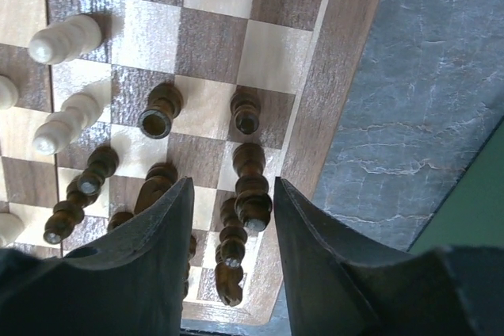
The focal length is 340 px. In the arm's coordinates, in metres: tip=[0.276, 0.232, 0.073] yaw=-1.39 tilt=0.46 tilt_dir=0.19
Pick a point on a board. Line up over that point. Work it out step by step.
Board: pixel (193, 39)
Spot straight below the gripper: (233, 180)
Gap right in the picture ≈ -0.018 m
Gap up in the picture ≈ 0.058 m
Picture right, in the arm's axes = (cos(yaw), sin(yaw)) = (cos(-1.39), sin(-1.39)) = (0.180, -0.984)
Picture up, in the arm's axes = (-sin(yaw), cos(yaw)) = (0.984, 0.180)
Move = gap right × picture right + gap up × picture up = -0.018 × (0.180, -0.984) + 0.058 × (0.984, 0.180) = (0.054, 0.028) m
New position = tip + move = (0.276, 0.232) + (0.054, 0.028) = (0.330, 0.260) m
Distance to move = √(0.054² + 0.028²) = 0.061 m
Lined up before moving (within 0.02 m)? 0.061 ≥ 0.02, so no
